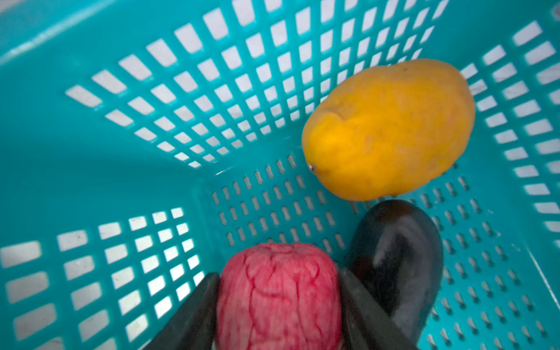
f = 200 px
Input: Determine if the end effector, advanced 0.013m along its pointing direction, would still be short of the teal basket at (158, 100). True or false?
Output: True.
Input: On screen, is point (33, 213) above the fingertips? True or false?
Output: True.
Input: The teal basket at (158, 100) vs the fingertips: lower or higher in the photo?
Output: In the photo, the teal basket at (158, 100) appears higher than the fingertips.
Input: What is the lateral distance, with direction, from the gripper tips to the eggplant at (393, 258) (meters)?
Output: About 0.059m to the right, I think.
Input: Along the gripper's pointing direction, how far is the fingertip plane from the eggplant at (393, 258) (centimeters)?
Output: Roughly 0.6cm ahead of the tips.
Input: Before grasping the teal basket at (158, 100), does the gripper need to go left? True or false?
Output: True.
